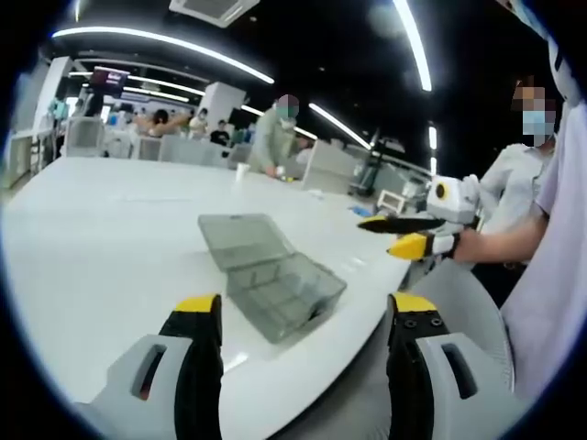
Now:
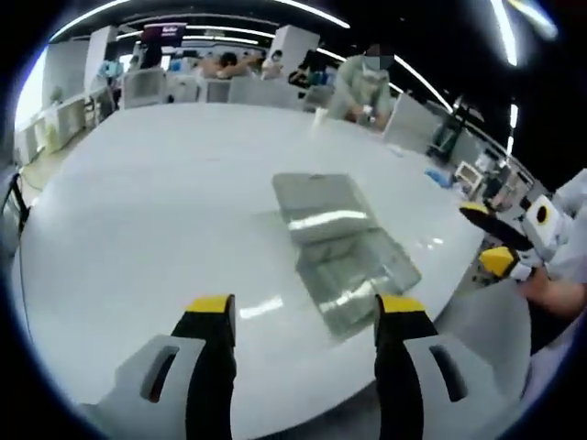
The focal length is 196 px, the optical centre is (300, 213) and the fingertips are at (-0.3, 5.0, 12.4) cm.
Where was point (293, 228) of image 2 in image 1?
[218, 258]
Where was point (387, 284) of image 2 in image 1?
[315, 297]
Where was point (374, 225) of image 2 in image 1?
[294, 251]
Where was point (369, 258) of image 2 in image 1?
[294, 279]
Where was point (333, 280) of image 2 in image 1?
[263, 301]
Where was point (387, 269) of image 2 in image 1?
[313, 285]
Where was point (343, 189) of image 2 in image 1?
[262, 225]
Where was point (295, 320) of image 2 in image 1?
[233, 337]
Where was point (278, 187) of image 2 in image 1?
[203, 225]
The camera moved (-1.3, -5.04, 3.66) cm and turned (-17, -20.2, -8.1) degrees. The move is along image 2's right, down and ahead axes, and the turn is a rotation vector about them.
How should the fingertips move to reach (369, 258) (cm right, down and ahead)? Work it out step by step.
In image 1: (294, 279)
Lens distortion: small
Without the rotation = (294, 279) rotated by (17, 20.2, 8.1) degrees = (359, 223)
Shift in y = 223 - 258 = -35 px
Pixels from centre = 223 - 213 = 10 px
Depth = (focal length * move down - pixels from centre * move ahead) / shift = (196 * (-5.04) - 10 * 3.66) / (-35) = (-987.84 - 36.6) / (-35) = -1024.44 / (-35) = 29.3 cm
Right of the camera ≈ 10.9 cm
Down from the camera ≈ 7.2 cm
From the fingertips = (right, down, depth) - fingertips = (10.9, 7.2, 29.3) - (-0.3, 5.0, 12.4) = (11.2, 2.2, 16.9) cm
Would closing now pinch that exact spot? no
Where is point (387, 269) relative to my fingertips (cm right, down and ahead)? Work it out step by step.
In image 1: (313, 285)
Lens distortion: too large to triangulate
Depth by eye ≈ 25.5 cm
Right of the camera ≈ 12.5 cm
Down from the camera ≈ 8.2 cm
From the fingertips = (right, down, depth) - fingertips = (12.5, 8.2, 25.5) - (-0.3, 5.0, 12.4) = (12.8, 3.2, 13.1) cm
Would closing now pinch that exact spot? no
